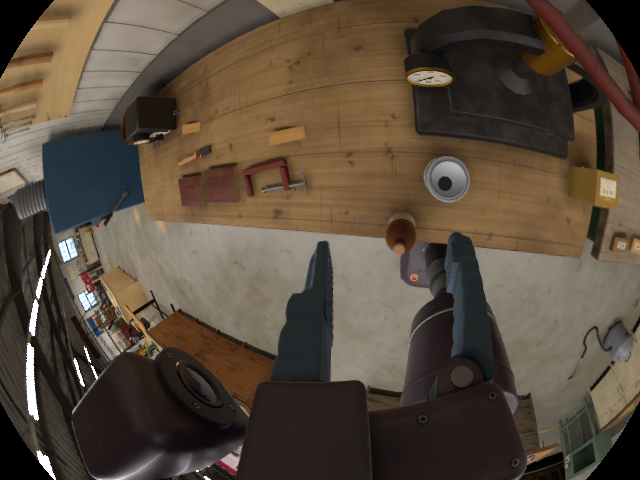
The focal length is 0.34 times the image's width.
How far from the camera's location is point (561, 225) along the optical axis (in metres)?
0.312

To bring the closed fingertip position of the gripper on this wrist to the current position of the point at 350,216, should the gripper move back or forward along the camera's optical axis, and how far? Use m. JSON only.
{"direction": "forward", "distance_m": 0.353}

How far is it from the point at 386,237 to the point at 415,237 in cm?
5.9

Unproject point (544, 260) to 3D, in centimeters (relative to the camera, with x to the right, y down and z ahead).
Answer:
(161.3, 14.7, 94.3)

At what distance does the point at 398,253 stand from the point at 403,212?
0.156 metres

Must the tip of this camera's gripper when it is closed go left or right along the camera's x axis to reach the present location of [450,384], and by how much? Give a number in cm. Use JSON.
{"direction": "right", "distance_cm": 4.4}

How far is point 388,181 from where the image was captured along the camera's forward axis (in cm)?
48.7

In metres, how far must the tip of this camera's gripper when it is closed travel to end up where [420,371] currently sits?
0.389

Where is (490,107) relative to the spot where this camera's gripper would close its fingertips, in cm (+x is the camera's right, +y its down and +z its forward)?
(28.5, -24.6, 3.8)

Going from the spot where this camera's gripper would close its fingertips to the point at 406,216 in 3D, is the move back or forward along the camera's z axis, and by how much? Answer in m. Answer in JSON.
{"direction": "forward", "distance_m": 0.243}

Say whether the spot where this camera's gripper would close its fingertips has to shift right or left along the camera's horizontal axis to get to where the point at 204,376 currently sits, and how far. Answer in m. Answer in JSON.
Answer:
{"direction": "left", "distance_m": 0.062}

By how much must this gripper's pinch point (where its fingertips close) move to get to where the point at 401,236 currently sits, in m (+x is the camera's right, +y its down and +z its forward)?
(0.141, -0.022, 0.180)

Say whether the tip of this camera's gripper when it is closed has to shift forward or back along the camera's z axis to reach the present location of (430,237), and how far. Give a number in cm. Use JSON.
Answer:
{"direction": "forward", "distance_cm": 28.7}

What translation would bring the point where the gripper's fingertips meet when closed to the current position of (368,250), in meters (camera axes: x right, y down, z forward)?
(0.329, 0.058, 1.281)

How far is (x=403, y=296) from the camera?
4.904ft

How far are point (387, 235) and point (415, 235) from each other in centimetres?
5.7

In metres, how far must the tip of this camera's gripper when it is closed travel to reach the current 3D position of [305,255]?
1.513

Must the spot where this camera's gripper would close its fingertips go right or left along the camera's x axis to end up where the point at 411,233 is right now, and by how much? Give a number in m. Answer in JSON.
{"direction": "right", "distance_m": 0.164}

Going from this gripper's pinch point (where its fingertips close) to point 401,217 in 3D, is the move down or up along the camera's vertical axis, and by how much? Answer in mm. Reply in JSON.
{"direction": "up", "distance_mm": 63}

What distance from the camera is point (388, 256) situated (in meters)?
1.440
